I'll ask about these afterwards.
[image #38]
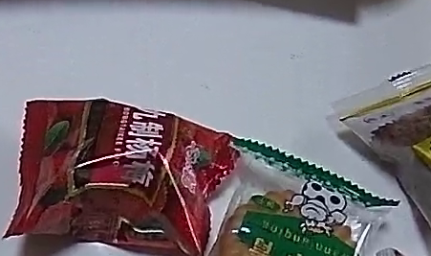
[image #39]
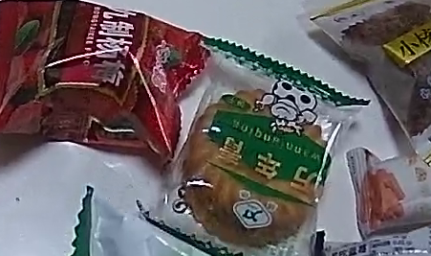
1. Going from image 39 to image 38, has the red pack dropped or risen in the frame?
dropped
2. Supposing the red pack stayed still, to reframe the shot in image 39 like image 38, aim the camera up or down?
up
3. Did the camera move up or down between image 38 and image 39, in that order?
down
